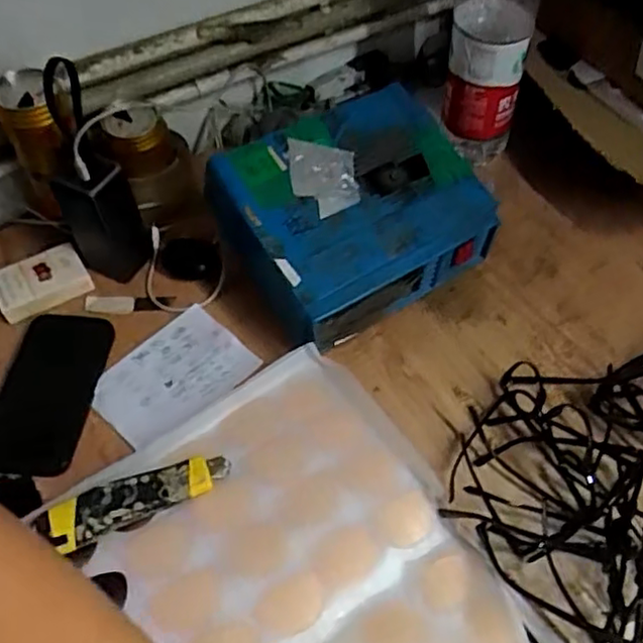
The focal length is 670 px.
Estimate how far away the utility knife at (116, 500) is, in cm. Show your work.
Opposite edges: (45, 538), (221, 456)
Physical size parallel to the image plane ≈ 15.8 cm
Apparent size = sqrt((221 - 45)^2 + (538 - 456)^2) = 194 px
Distance = focal length * physical size / apparent size = 670 * 15.8 / 194 = 54.6 cm
